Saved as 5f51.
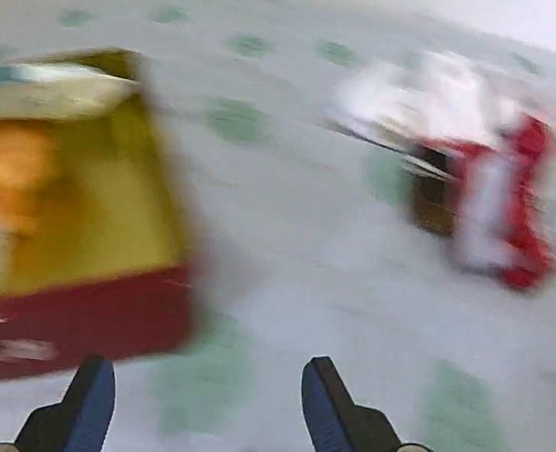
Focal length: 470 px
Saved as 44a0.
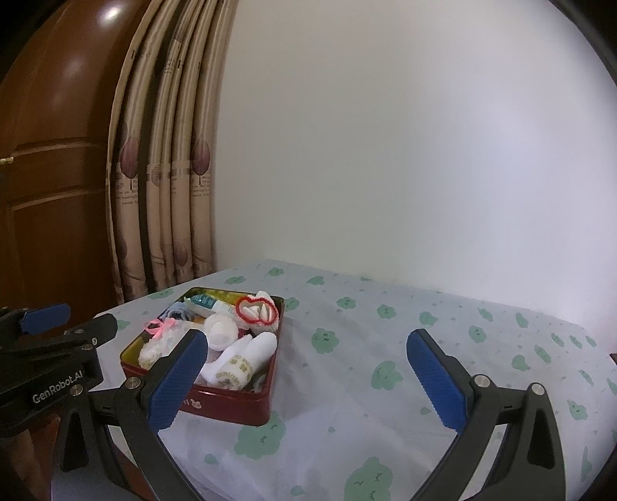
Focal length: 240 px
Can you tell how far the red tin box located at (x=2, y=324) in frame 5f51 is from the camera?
The z-distance from the camera to the red tin box located at (x=2, y=324) in frame 5f51 is 14.4cm.
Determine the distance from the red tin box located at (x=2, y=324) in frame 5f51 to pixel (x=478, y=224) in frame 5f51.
The 3D distance between the red tin box located at (x=2, y=324) in frame 5f51 and pixel (x=478, y=224) in frame 5f51 comes to 24.3cm.
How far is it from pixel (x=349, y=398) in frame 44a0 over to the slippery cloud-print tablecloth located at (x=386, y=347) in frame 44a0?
The real-world distance between pixel (x=349, y=398) in frame 44a0 and the slippery cloud-print tablecloth located at (x=386, y=347) in frame 44a0 is approximately 13.3cm.
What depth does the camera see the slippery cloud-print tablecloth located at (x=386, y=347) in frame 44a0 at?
The camera's distance to the slippery cloud-print tablecloth located at (x=386, y=347) in frame 44a0 comes out to 35.7cm.
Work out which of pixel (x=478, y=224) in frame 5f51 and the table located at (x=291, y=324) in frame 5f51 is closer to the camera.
The nearer to the camera, of pixel (x=478, y=224) in frame 5f51 and the table located at (x=291, y=324) in frame 5f51, is the table located at (x=291, y=324) in frame 5f51.
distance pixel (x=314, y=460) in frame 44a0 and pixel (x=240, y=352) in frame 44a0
The actual distance between pixel (x=314, y=460) in frame 44a0 and pixel (x=240, y=352) in frame 44a0 is close to 13.8cm.
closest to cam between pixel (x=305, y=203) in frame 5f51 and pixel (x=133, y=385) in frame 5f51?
In the depth comparison of pixel (x=305, y=203) in frame 5f51 and pixel (x=133, y=385) in frame 5f51, the closer one is pixel (x=133, y=385) in frame 5f51.
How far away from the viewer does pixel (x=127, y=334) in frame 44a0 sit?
The scene depth at pixel (x=127, y=334) in frame 44a0 is 31.0cm.
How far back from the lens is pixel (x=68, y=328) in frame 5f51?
Pixel (x=68, y=328) in frame 5f51 appears at a camera distance of 15.8cm.
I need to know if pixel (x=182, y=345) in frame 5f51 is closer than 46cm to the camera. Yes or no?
Yes
